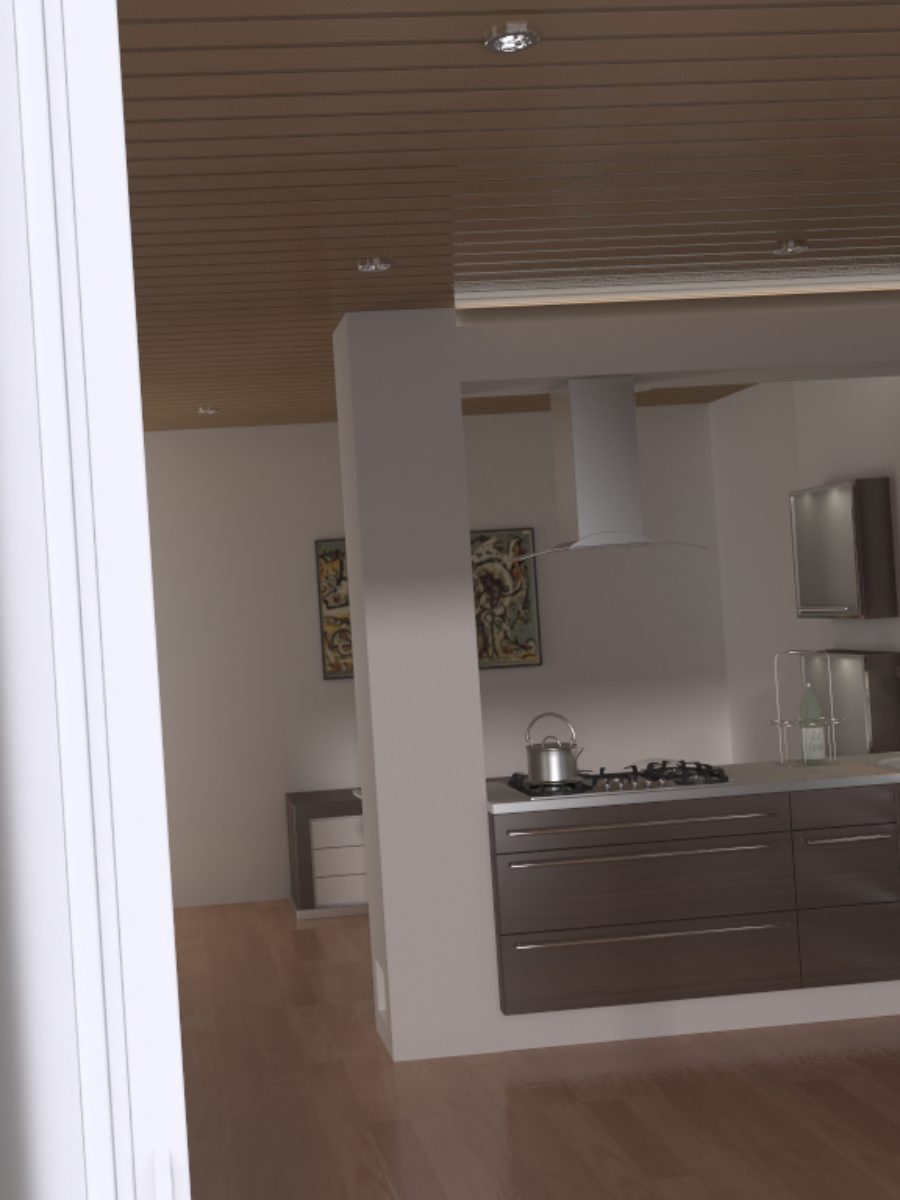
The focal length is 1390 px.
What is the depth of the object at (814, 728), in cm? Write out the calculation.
Edges: (809, 683), (814, 763)
Real size ≈ 31.4 cm
Size in pixels = √((814 − 809)² + (763 − 683)²) = 80 px
Distance from the camera = focal length × real size ÷ size in pixels = 1390 × 31.4 ÷ 80 = 545.6 cm
